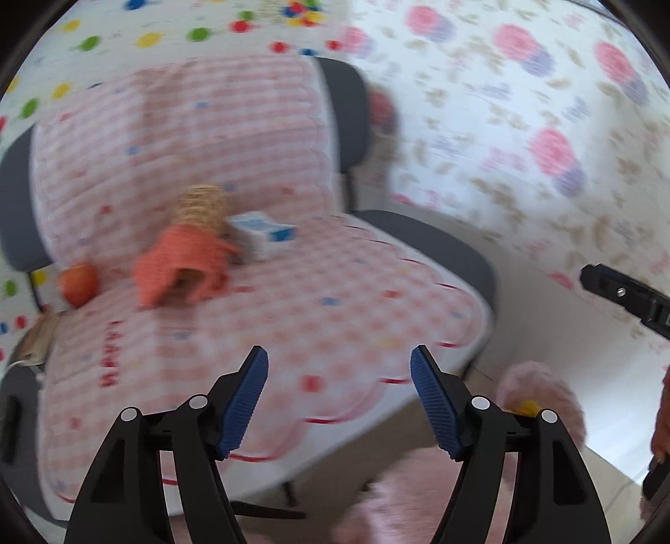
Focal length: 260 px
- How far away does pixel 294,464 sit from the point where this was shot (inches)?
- 6.6 inches.
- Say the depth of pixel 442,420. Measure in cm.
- 7.4 centimetres.
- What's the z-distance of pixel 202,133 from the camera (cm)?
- 32.0 centimetres.
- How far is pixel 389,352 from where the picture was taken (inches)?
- 9.2 inches.
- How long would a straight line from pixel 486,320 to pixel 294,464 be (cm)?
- 27.1 centimetres.
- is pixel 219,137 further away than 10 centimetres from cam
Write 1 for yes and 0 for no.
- 1
